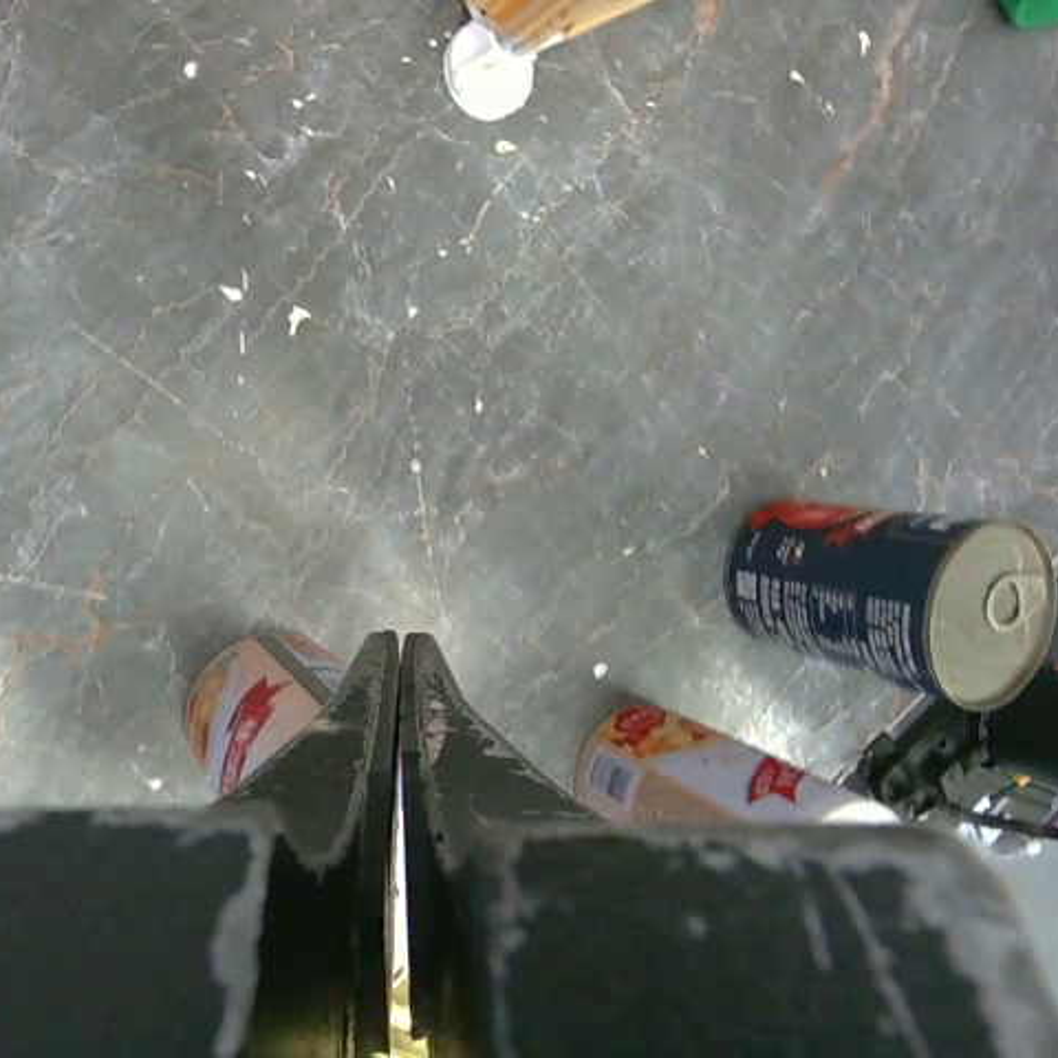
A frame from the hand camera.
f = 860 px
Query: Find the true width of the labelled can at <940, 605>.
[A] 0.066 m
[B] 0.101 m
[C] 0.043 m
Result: [A] 0.066 m
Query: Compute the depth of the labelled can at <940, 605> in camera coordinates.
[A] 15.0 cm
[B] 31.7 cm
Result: [B] 31.7 cm
